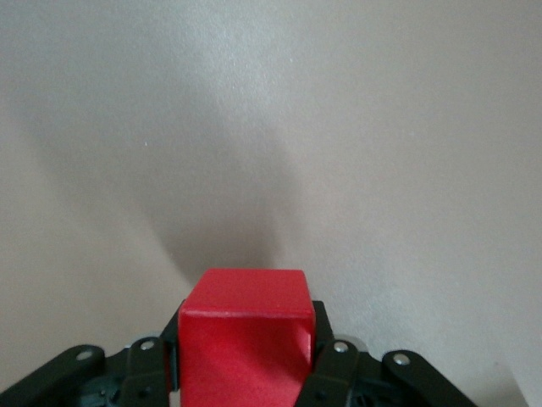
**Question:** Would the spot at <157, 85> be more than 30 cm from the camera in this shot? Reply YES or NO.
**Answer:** NO

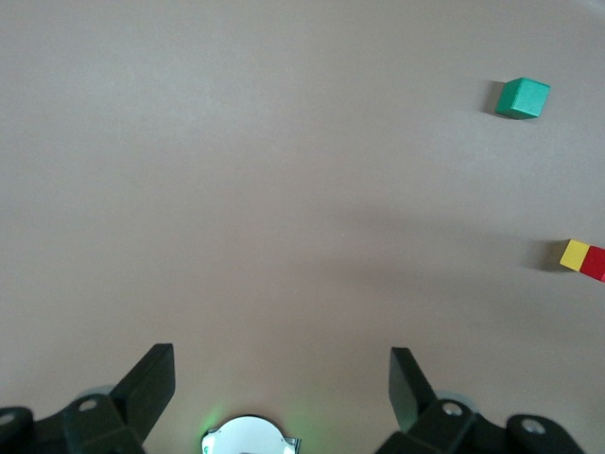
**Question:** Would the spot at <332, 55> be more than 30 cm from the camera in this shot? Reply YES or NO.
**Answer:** YES

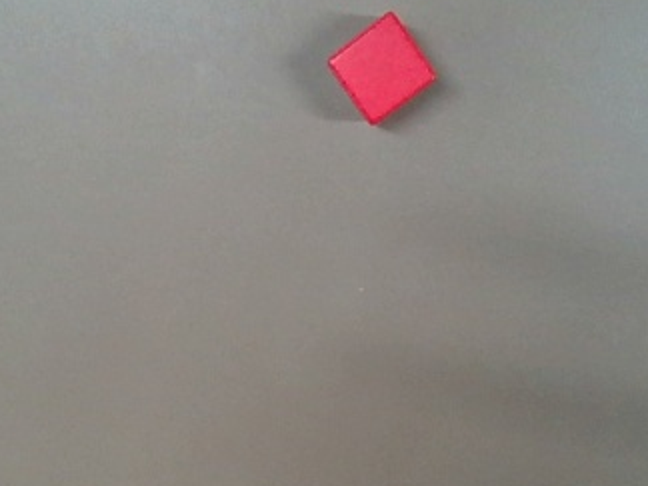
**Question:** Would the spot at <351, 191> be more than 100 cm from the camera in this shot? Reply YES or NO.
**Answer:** NO

